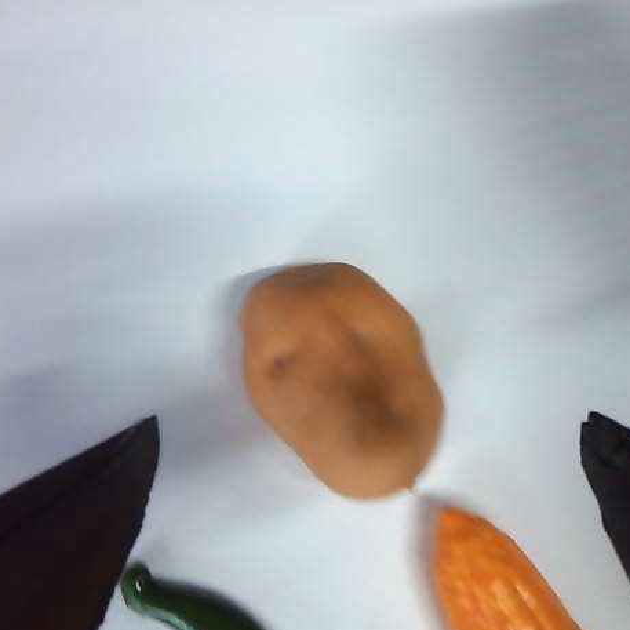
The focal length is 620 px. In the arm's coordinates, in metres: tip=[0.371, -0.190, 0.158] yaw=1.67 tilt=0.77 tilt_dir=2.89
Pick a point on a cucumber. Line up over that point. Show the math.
Cucumber: at (185, 608)
Spot straight below the gripper: (269, 487)
Gap right in the picture ~ -0.028 m
Gap up in the picture ~ -0.042 m
Picture right, in the arm's axes = (cos(yaw), sin(yaw)) = (cos(1.67), sin(1.67)) = (-0.099, 0.995)
Picture up, in the arm's axes = (-sin(yaw), cos(yaw)) = (-0.995, -0.099)
Move = gap right * picture right + gap up * picture up = -0.028 * (-0.099, 0.995) + (-0.042) * (-0.995, -0.099) = (0.045, -0.024) m
Goal = tip + move = (0.371, -0.190) + (0.045, -0.024) = (0.416, -0.214) m
Length of the move = sqrt(0.045**2 + (-0.024)**2) = 0.051 m
Lined up before moving (within 0.02 m)? 0.051 >= 0.02, so no
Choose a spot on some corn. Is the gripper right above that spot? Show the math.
Corn: at (495, 585)
Spot straight below the gripper: (269, 487)
Gap right in the picture ~ 0.075 m
Gap up in the picture ~ -0.036 m
Picture right, in the arm's axes = (cos(yaw), sin(yaw)) = (cos(1.67), sin(1.67)) = (-0.099, 0.995)
Picture up, in the arm's axes = (-sin(yaw), cos(yaw)) = (-0.995, -0.099)
Move = gap right * picture right + gap up * picture up = 0.075 * (-0.099, 0.995) + (-0.036) * (-0.995, -0.099) = (0.028, 0.078) m
Goal = tip + move = (0.371, -0.190) + (0.028, 0.078) = (0.399, -0.112) m
Length of the move = sqrt(0.028**2 + 0.078**2) = 0.083 m
Lined up (within 0.02 m)? 0.083 >= 0.02, so no
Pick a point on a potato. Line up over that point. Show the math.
Potato: at (338, 378)
Spot straight below the gripper: (269, 487)
Gap right in the picture ~ 0.012 m
Gap up in the picture ~ 0.032 m
Picture right, in the arm's axes = (cos(yaw), sin(yaw)) = (cos(1.67), sin(1.67)) = (-0.099, 0.995)
Picture up, in the arm's axes = (-sin(yaw), cos(yaw)) = (-0.995, -0.099)
Move = gap right * picture right + gap up * picture up = 0.012 * (-0.099, 0.995) + 0.032 * (-0.995, -0.099) = (-0.033, 0.009) m
Goal = tip + move = (0.371, -0.190) + (-0.033, 0.009) = (0.338, -0.181) m
Length of the move = sqrt((-0.033)**2 + 0.009**2) = 0.034 m
Lined up before moving (within 0.02 m)? 0.034 >= 0.02, so no
